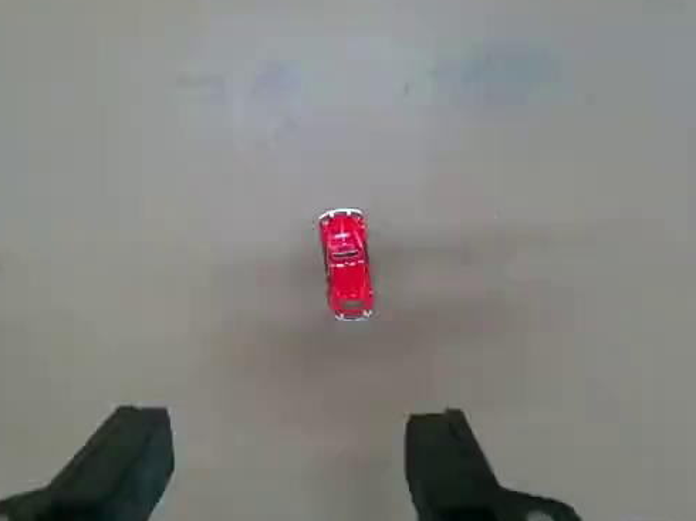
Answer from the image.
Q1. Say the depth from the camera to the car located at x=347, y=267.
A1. ~21.1 inches

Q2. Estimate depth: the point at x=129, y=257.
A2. ~22.2 inches

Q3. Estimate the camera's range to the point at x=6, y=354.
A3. ~22.8 inches

